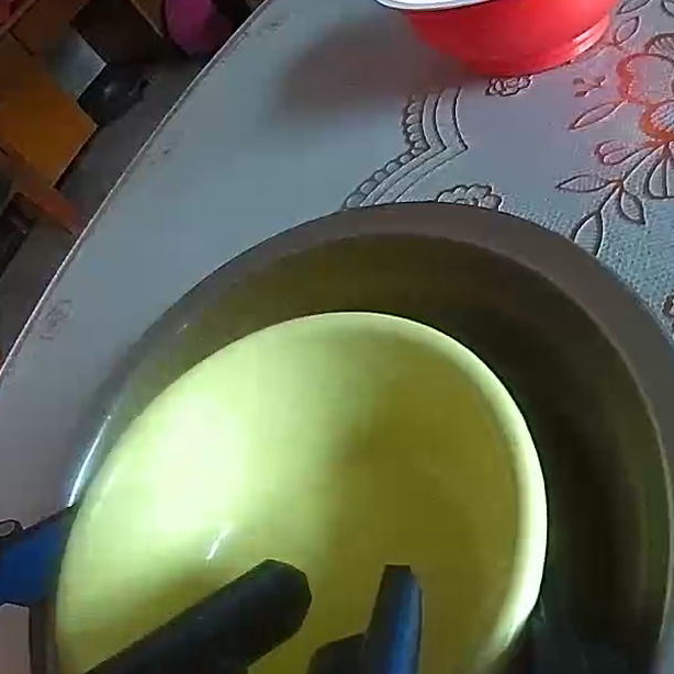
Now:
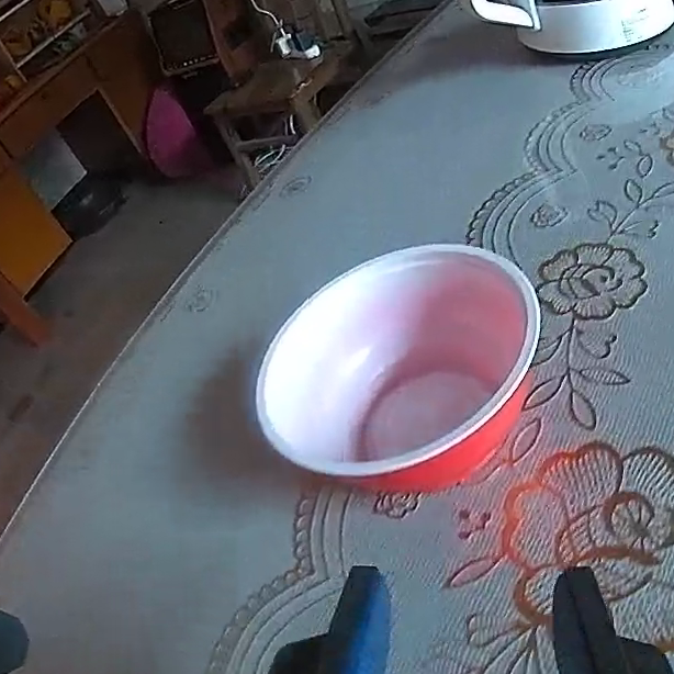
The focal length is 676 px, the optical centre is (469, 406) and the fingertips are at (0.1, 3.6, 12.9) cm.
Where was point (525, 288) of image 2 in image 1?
out of view
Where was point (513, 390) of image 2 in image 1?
out of view
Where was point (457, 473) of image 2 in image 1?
[566, 54]
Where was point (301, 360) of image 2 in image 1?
out of view
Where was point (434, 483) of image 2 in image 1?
[544, 64]
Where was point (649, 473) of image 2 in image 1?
out of view
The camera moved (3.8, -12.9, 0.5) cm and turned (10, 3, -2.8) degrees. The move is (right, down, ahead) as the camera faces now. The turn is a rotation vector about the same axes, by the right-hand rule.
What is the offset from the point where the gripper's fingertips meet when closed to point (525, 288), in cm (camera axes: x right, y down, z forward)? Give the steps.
Same point in image 1: out of view, so can't triangulate
Estimated depth ~ 25.7 cm
Right of the camera = (x - centre x) * depth / focal length = (525 - 469) * 25.7 / 676 = 2.1 cm
Down from the camera = (y - centre y) * depth / focal length = (288 - 406) * 25.7 / 676 = -4.5 cm
Offset = (right, down, depth) - fingertips = (2.1, -4.5, 25.7) - (0.1, 3.6, 12.9) = (2.0, -8.1, 12.8) cm
If I closed now, would that point be between the fingertips? no
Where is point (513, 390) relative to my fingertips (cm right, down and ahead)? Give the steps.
Same point in image 1: out of view, so can't triangulate
Estimated depth ~ 23.1 cm
Right of the camera = (x - centre x) * depth / focal length = (513 - 469) * 23.1 / 676 = 1.5 cm
Down from the camera = (y - centre y) * depth / focal length = (390 - 406) * 23.1 / 676 = -0.5 cm
Offset = (right, down, depth) - fingertips = (1.5, -0.5, 23.1) - (0.1, 3.6, 12.9) = (1.4, -4.1, 10.2) cm
If I closed now, would that point be between the fingertips? no
